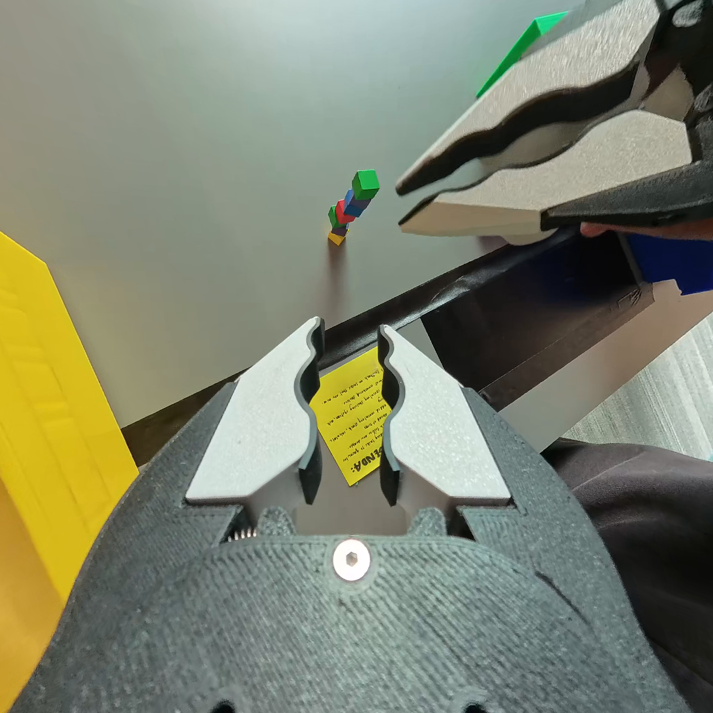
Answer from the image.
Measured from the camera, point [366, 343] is 22 cm away.
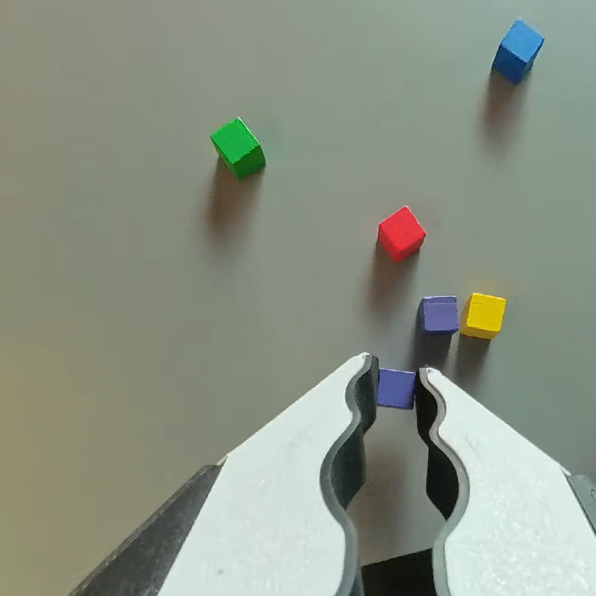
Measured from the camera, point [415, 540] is 15 cm away.
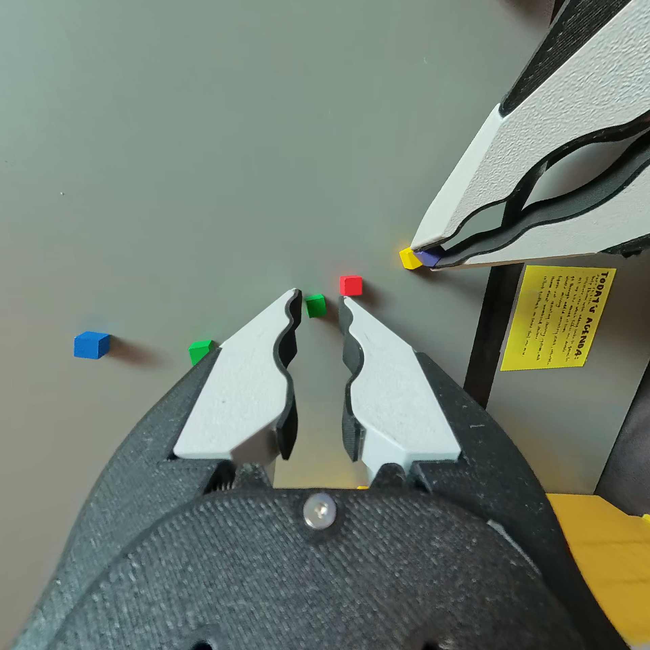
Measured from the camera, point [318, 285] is 16 cm away.
